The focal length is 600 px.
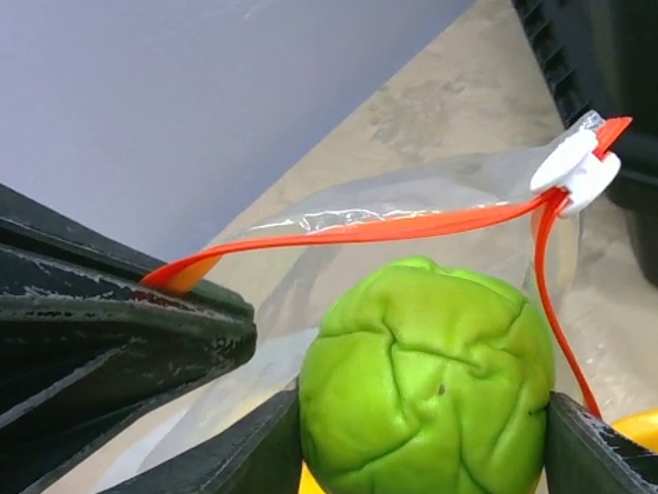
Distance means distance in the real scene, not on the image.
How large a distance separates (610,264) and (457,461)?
27.4 centimetres

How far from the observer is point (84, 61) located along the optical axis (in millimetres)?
473

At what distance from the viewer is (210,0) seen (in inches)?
20.04

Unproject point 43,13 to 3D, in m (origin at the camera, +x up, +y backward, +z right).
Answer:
(0.159, -0.449, -0.191)

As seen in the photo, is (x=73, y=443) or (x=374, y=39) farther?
(x=374, y=39)

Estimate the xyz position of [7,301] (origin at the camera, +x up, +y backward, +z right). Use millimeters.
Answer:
(-9, -103, -50)

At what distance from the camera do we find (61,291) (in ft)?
0.364

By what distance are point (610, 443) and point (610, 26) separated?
18.9 centimetres

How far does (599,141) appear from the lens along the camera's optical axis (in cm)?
11.0

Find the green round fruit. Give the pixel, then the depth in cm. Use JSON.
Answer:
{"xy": [428, 398], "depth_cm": 12.2}

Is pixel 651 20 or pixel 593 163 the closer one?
pixel 593 163

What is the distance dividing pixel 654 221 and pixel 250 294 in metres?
0.303

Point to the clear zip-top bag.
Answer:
(391, 204)

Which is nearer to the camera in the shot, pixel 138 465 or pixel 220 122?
pixel 138 465

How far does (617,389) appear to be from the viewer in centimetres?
29.8

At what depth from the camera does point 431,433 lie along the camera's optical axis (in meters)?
0.121

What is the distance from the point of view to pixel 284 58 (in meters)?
0.565

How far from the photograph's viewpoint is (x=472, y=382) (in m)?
0.122

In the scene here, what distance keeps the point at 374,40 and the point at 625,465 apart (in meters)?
0.585
